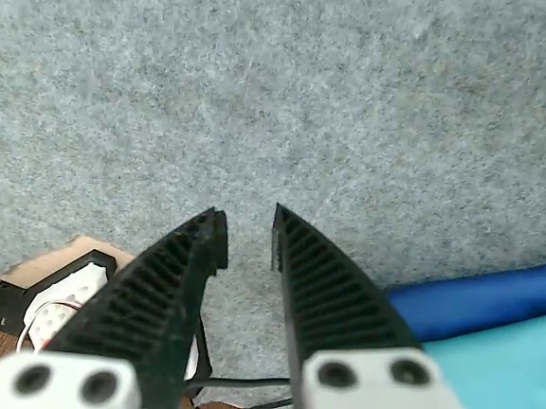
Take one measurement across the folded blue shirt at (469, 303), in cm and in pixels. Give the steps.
Real size ≈ 3.0 cm
Edge pixels: (466, 278), (474, 331)
Apparent size = sqrt((474 - 466)^2 + (331 - 278)^2) = 54 px
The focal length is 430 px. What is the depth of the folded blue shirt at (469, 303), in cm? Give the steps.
Distance = focal length * real size / apparent size = 430 * 3.0 / 54 = 23.9 cm
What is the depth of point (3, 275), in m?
0.264
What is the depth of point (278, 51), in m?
0.194
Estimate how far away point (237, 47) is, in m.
0.194
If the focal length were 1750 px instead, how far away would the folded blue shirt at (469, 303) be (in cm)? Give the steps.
Distance = focal length * real size / apparent size = 1750 * 3.0 / 54 = 97.2 cm
